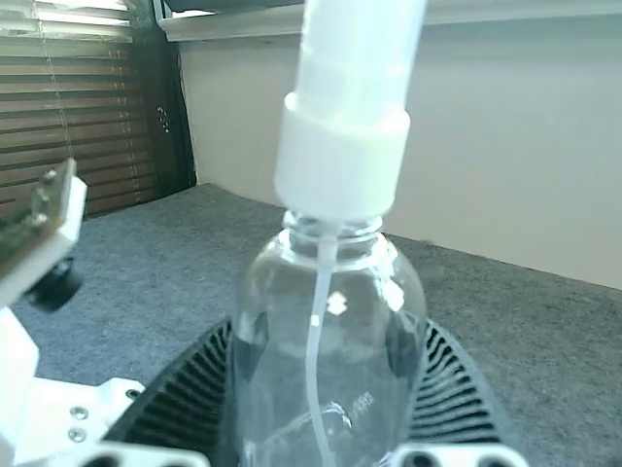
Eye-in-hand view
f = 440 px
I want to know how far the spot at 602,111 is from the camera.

39.0 cm

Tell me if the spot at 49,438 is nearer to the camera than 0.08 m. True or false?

False

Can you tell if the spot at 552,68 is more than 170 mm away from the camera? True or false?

True

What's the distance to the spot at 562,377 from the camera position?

31.6 cm

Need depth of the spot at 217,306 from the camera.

42.2 cm

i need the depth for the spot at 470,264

47.9 cm

